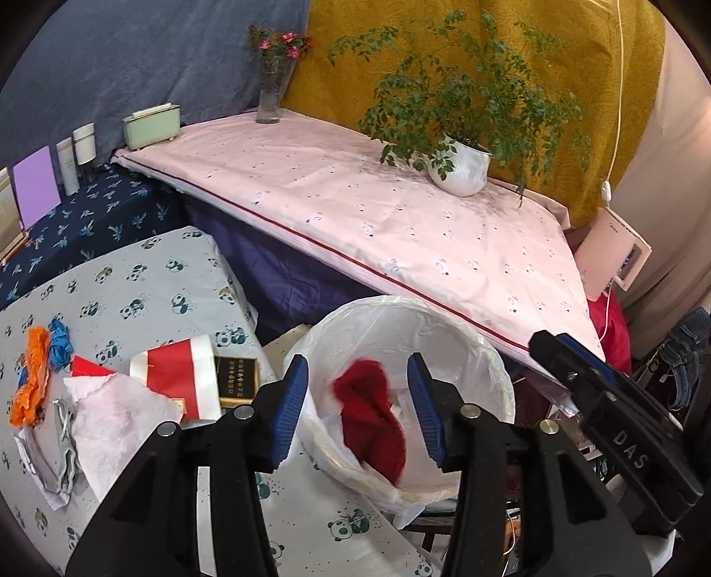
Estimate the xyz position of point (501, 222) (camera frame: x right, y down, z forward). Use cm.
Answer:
(35.6, -16.2, 59.0)

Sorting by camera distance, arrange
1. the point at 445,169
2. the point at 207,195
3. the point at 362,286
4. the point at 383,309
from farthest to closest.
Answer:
1. the point at 445,169
2. the point at 207,195
3. the point at 362,286
4. the point at 383,309

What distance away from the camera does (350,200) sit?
0.491 metres

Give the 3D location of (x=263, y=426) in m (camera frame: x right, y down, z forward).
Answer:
(-0.029, 0.044, 0.076)

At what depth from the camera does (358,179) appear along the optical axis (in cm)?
57.1

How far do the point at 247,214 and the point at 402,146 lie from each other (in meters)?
0.380

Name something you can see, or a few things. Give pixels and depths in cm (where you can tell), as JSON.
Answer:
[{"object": "crumpled white tissue", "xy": [116, 421]}, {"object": "red-and-white paper cup", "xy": [177, 377], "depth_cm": 19.5}, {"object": "blue scrap", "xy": [58, 344]}, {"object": "dark gold-edged box", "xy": [237, 379], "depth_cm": 22.8}, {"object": "orange scrap", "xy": [31, 381]}]

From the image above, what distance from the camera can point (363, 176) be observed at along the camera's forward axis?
0.594 meters

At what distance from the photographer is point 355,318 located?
33.8cm

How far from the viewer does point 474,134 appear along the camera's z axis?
587mm

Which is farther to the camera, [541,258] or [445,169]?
[445,169]

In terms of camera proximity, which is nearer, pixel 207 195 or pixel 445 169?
pixel 207 195

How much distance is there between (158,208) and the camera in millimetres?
596

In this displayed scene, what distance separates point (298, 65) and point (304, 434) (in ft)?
3.933

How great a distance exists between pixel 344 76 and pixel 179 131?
24.19 inches

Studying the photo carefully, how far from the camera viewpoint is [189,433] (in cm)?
6.8

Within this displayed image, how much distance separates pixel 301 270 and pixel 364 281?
0.311 m

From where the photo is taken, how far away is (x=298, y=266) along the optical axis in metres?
0.643
